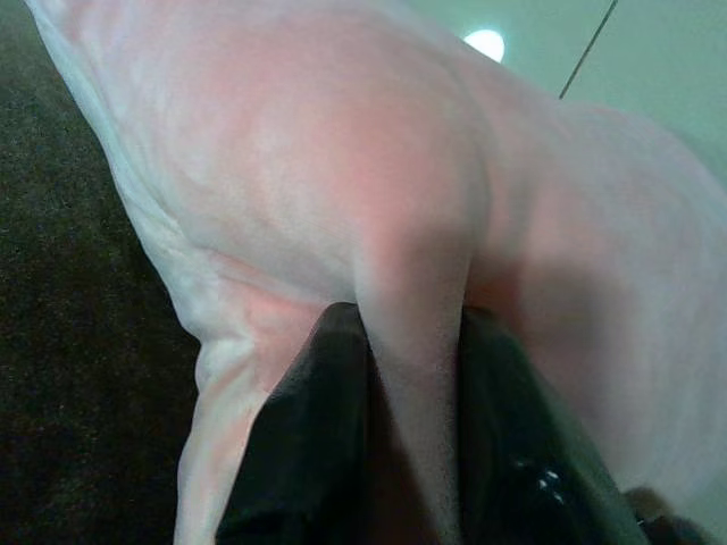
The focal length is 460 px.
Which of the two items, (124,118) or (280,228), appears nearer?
(280,228)

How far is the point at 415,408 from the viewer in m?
0.075

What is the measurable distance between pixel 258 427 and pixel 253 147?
0.057m

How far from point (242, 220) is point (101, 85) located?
3.61 inches

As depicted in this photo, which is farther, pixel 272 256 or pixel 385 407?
pixel 272 256

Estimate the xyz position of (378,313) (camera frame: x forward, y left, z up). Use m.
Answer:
(0.079, -0.002, -0.007)

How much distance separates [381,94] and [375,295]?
44 mm

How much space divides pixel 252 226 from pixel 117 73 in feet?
0.281

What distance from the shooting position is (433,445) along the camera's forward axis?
7.4 centimetres

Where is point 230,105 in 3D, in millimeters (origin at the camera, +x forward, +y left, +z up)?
(102, 30, 37)

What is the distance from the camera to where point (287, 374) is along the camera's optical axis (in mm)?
74

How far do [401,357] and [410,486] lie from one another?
2.0 centimetres

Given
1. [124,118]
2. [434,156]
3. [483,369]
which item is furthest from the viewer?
[124,118]

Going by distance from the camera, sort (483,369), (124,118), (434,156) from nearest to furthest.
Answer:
1. (483,369)
2. (434,156)
3. (124,118)

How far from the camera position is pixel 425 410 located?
75 mm

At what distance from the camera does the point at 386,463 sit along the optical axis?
75mm

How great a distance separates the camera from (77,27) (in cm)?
16.6

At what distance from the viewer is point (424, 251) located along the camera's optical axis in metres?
0.079

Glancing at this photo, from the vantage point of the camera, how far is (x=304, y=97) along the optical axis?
95 millimetres

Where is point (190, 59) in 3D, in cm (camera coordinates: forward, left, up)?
(11.9, 4.6, 5.6)

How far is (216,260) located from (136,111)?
0.171 feet

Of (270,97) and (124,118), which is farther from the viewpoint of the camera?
(124,118)

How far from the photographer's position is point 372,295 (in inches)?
3.14
